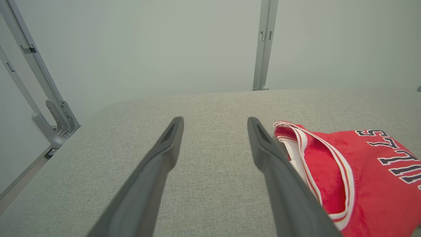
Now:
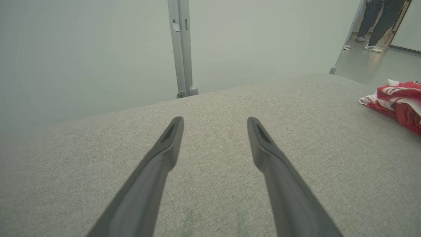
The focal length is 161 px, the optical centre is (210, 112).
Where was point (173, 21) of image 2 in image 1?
[261, 32]
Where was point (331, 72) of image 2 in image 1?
[417, 89]
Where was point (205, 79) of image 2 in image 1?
[277, 81]
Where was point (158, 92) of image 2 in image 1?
[236, 87]
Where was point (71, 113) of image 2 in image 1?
[177, 93]
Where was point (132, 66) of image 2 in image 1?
[223, 65]
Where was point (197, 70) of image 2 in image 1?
[271, 73]
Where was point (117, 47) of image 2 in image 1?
[217, 51]
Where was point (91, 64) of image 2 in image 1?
[198, 61]
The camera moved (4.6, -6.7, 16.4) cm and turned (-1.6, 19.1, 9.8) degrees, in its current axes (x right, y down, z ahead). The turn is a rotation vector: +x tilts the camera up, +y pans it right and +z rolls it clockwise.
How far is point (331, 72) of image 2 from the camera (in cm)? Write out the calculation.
In image 1: (417, 89)
Lens distortion: too large to triangulate
Depth ≈ 102.4 cm
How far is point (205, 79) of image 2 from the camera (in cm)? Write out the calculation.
In image 1: (277, 81)
Lens distortion: small
With the camera's turn undone = (277, 81) rotated by (1.6, -19.1, -9.8) degrees = (214, 73)
Shift in x = 214 − 205 = 9 px, too small to triangulate
Depth ≈ 70.4 cm
